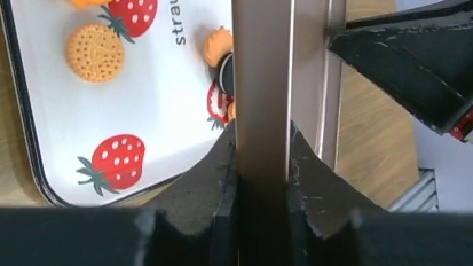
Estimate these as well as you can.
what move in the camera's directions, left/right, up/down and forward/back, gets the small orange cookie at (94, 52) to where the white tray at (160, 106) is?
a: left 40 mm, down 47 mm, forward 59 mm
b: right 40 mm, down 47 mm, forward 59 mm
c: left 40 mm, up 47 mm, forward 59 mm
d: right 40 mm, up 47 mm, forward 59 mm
b

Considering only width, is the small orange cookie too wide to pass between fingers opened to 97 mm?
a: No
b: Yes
a

